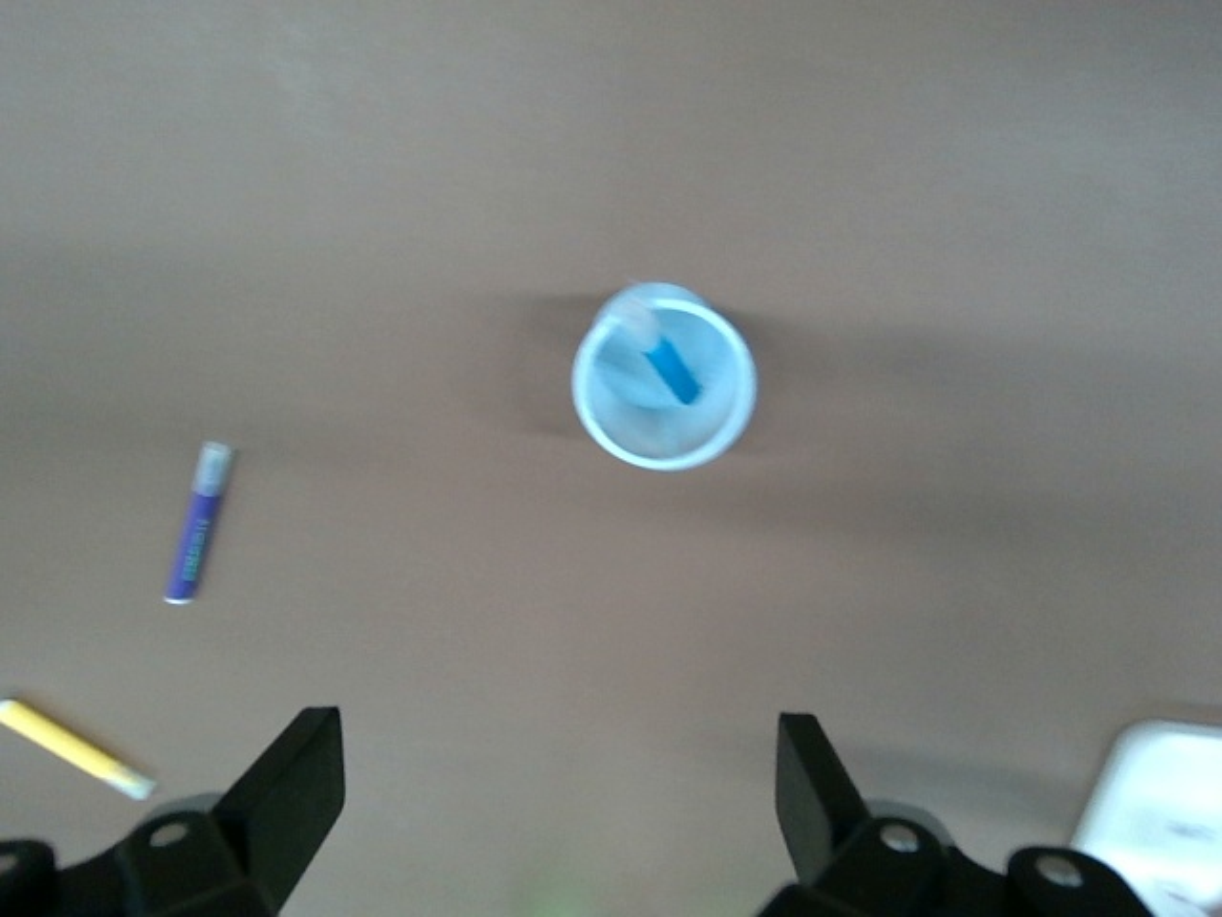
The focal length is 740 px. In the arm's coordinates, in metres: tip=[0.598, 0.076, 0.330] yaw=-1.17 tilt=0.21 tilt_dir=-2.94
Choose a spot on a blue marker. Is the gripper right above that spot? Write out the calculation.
Blue marker: at (638, 319)
Going straight down, the gripper lands at: (610, 420)
Offset right in the picture ≈ 0.016 m
Offset up in the picture ≈ 0.057 m
Picture right, in the arm's axes = (cos(yaw), sin(yaw)) = (cos(-1.17), sin(-1.17)) = (0.390, -0.921)
Picture up, in the arm's axes = (-sin(yaw), cos(yaw)) = (0.921, 0.390)
Move = offset right × picture right + offset up × picture up = 0.016 × (0.390, -0.921) + 0.057 × (0.921, 0.390) = (0.059, 0.007) m
Target = tip + move = (0.598, 0.076) + (0.059, 0.007) = (0.657, 0.083) m
Length of the move = √(0.059² + 0.007²) = 0.059 m
Lined up (within 0.02 m)? 0.059 ≥ 0.02, so no
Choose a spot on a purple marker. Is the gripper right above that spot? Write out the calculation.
Purple marker: at (214, 457)
Going straight down, the gripper lands at: (610, 420)
Offset right in the picture ≈ -0.273 m
Offset up in the picture ≈ -0.045 m
Picture right, in the arm's axes = (cos(yaw), sin(yaw)) = (cos(-1.17), sin(-1.17)) = (0.390, -0.921)
Picture up, in the arm's axes = (-sin(yaw), cos(yaw)) = (0.921, 0.390)
Move = offset right × picture right + offset up × picture up = -0.273 × (0.390, -0.921) + (-0.045) × (0.921, 0.390) = (-0.148, 0.234) m
Target = tip + move = (0.598, 0.076) + (-0.148, 0.234) = (0.450, 0.310) m
Length of the move = √((-0.148)² + 0.234²) = 0.277 m
Lined up (within 0.02 m)? 0.277 ≥ 0.02, so no
